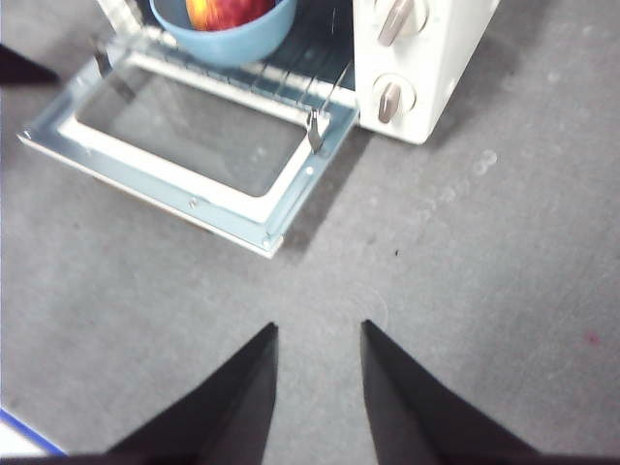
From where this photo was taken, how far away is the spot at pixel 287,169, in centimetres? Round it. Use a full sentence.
Seen from the camera, the spot at pixel 287,169 lies at a depth of 37 centimetres.
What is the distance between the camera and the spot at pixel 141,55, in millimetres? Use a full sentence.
The estimated depth of the spot at pixel 141,55 from the camera is 504 millimetres.
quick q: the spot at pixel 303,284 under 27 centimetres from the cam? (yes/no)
No.
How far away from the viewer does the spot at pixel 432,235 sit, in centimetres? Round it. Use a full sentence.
The estimated depth of the spot at pixel 432,235 from the camera is 38 centimetres.
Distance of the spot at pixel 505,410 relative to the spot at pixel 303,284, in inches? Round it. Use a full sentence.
Between the spot at pixel 303,284 and the spot at pixel 505,410, the distance is 7 inches.
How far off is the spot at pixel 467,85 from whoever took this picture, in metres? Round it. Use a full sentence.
The spot at pixel 467,85 has a depth from the camera of 0.46 metres.
